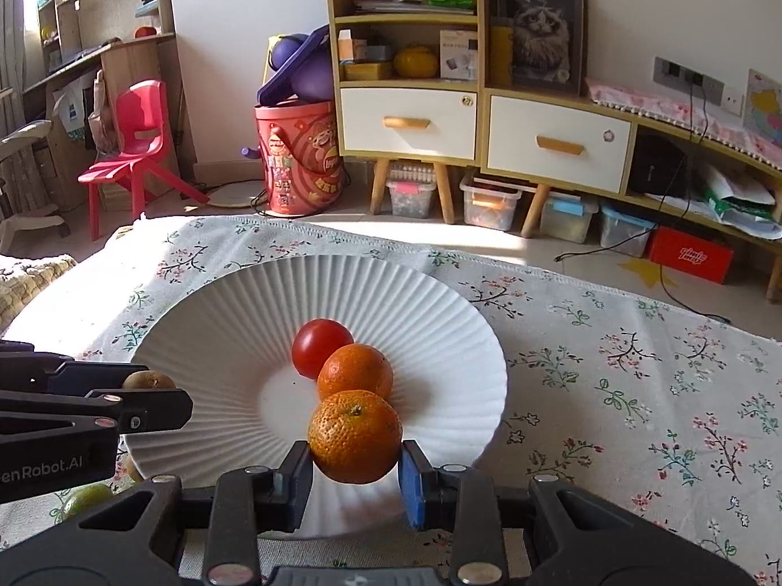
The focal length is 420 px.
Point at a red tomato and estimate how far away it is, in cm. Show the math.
Pixel: (318, 345)
Endpoints: (294, 366), (339, 322)
Size in pixels = √((339 - 294)² + (366 - 322)²) = 63 px
Physical size ≈ 3.7 cm
Depth = focal length · physical size / size in pixels = 420 · 3.7 / 63 = 24.7 cm
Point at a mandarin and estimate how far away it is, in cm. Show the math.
Pixel: (356, 372)
Endpoints: (319, 372), (392, 371)
Size in pixels = √((392 - 319)² + (372 - 371)²) = 73 px
Physical size ≈ 3.8 cm
Depth = focal length · physical size / size in pixels = 420 · 3.8 / 73 = 21.9 cm
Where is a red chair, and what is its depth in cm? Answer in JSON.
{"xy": [137, 138], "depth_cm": 125.2}
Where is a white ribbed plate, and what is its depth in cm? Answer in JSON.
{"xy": [222, 319], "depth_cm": 27.1}
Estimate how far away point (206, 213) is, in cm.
134.6
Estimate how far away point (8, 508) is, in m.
0.188
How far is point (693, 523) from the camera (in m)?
0.167
